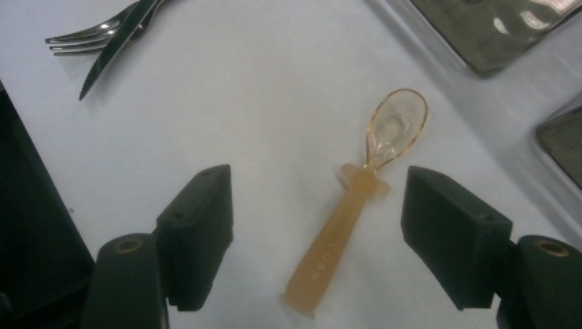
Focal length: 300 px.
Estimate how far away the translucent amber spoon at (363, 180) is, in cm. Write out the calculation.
Real size ≈ 13.8 cm
Edges: (291, 306), (415, 92)
Size in the image = sqrt((415 - 291)^2 + (306 - 92)^2) = 247 px
Distance = focal length * real size / size in the image = 300 * 13.8 / 247 = 16.8 cm
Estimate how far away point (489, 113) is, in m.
0.17
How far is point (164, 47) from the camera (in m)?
0.19
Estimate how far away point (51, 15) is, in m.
0.20
